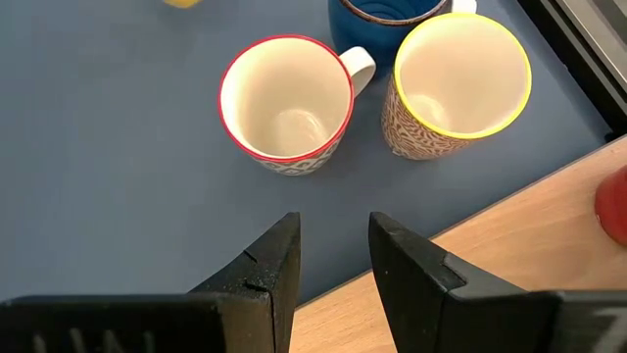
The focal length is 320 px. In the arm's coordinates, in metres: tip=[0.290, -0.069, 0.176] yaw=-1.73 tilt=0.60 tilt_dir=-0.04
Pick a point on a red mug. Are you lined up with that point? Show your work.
Red mug: pixel (610, 202)
Where the gripper would land if it went straight down: (340, 245)
Offset right in the image: about 0.193 m
Offset up in the image: about 0.030 m
Image right, in the arm's axes = (cos(yaw), sin(yaw)) = (cos(-1.73), sin(-1.73)) = (-0.159, -0.987)
Image up, in the arm's axes = (-sin(yaw), cos(yaw)) = (0.987, -0.159)
Move = offset right * image right + offset up * image up = 0.193 * (-0.159, -0.987) + 0.030 * (0.987, -0.159) = (-0.001, -0.195) m
Target = tip + move = (0.290, -0.069) + (-0.001, -0.195) = (0.289, -0.264) m
Length of the move = sqrt((-0.001)^2 + (-0.195)^2) = 0.195 m
Lined up (within 0.02 m)? 0.195 >= 0.02, so no
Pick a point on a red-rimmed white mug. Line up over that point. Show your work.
Red-rimmed white mug: pixel (292, 83)
Where the gripper would land if it went straight down: (340, 245)
Offset right in the image: about -0.037 m
Offset up in the image: about 0.122 m
Image right, in the arm's axes = (cos(yaw), sin(yaw)) = (cos(-1.73), sin(-1.73)) = (-0.159, -0.987)
Image up, in the arm's axes = (-sin(yaw), cos(yaw)) = (0.987, -0.159)
Move = offset right * image right + offset up * image up = -0.037 * (-0.159, -0.987) + 0.122 * (0.987, -0.159) = (0.126, 0.017) m
Target = tip + move = (0.290, -0.069) + (0.126, 0.017) = (0.416, -0.052) m
Length of the move = sqrt(0.126^2 + 0.017^2) = 0.127 m
Lined up before the move (within 0.02 m)? 0.127 >= 0.02, so no
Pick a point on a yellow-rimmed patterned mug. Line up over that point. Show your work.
Yellow-rimmed patterned mug: pixel (460, 79)
Where the gripper would land if it went straight down: (340, 245)
Offset right in the image: about 0.095 m
Offset up in the image: about 0.127 m
Image right, in the arm's axes = (cos(yaw), sin(yaw)) = (cos(-1.73), sin(-1.73)) = (-0.159, -0.987)
Image up, in the arm's axes = (-sin(yaw), cos(yaw)) = (0.987, -0.159)
Move = offset right * image right + offset up * image up = 0.095 * (-0.159, -0.987) + 0.127 * (0.987, -0.159) = (0.110, -0.114) m
Target = tip + move = (0.290, -0.069) + (0.110, -0.114) = (0.400, -0.183) m
Length of the move = sqrt(0.110^2 + (-0.114)^2) = 0.158 m
Lined up before the move (within 0.02 m)? 0.158 >= 0.02, so no
